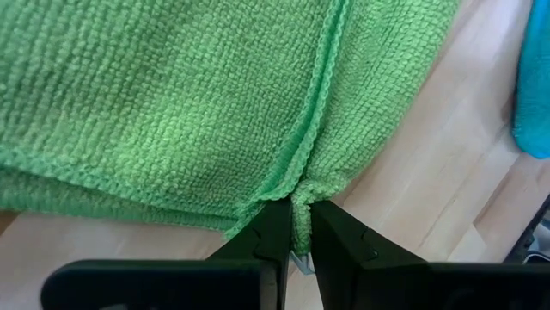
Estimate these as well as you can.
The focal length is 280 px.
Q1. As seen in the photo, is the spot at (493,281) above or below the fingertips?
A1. Below.

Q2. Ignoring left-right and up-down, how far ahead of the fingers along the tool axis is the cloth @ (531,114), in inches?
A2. ~2.8 inches.

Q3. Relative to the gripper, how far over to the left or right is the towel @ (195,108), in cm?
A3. Left: 3.6 centimetres.

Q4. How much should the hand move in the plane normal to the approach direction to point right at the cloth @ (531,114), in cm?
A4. Right: 14.5 centimetres and up: 2.2 centimetres.

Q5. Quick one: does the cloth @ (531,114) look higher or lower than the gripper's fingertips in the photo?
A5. Higher.

